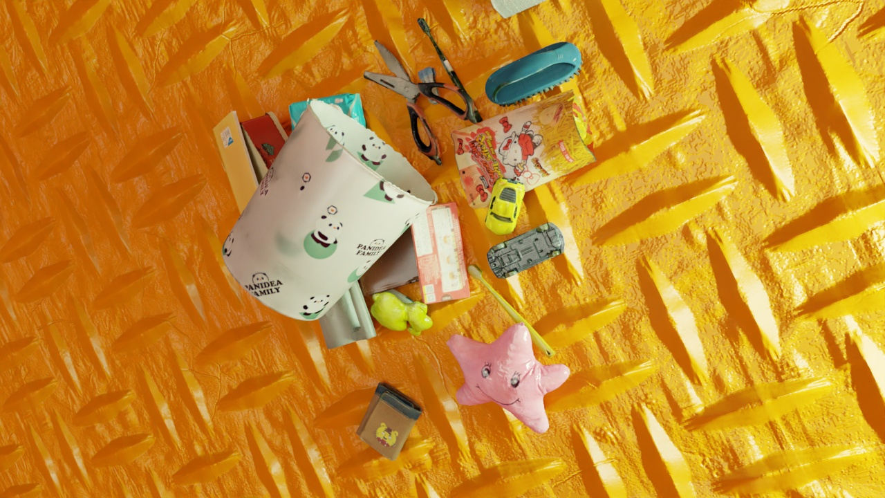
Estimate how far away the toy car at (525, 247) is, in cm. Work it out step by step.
Endpoints: (489, 266), (562, 234)
Real size ≈ 12.0 cm
Size in the image = sqrt((562 - 489)^2 + (266 - 234)^2) = 80 px
Focal length ≈ 630 px
Depth = focal length * real size / size in the image = 630 * 12.0 / 80 = 94.5 cm
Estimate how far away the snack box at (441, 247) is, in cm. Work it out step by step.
Endpoints: (432, 205), (446, 301)
Real size ≈ 15.3 cm
Size in the image = sqrt((446 - 432)^2 + (301 - 205)^2) = 97 px
Depth = focal length * real size / size in the image = 630 * 15.3 / 97 = 99.4 cm
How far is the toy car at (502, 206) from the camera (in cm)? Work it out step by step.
Endpoints: (512, 179), (498, 235)
Real size ≈ 8.5 cm
Size in the image = sqrt((512 - 498)^2 + (235 - 179)^2) = 58 px
Depth = focal length * real size / size in the image = 630 * 8.5 / 58 = 92.3 cm
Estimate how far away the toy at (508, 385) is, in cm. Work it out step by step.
Endpoints: (462, 373), (570, 373)
Real size ≈ 16.5 cm
Size in the image = 570 - 462 = 108 px
Depth = focal length * real size / size in the image = 630 * 16.5 / 108 = 96.2 cm
